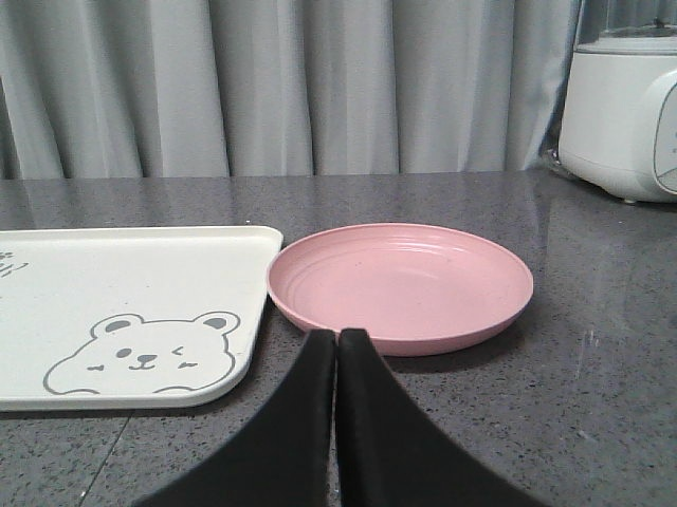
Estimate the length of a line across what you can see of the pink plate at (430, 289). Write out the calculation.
Real size ~ 18.4 cm
Opposite edges: (269, 289), (532, 289)
Size in the image = 532 - 269 = 263 px
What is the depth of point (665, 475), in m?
0.246
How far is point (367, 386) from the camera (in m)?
0.090
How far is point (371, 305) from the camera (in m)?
0.391
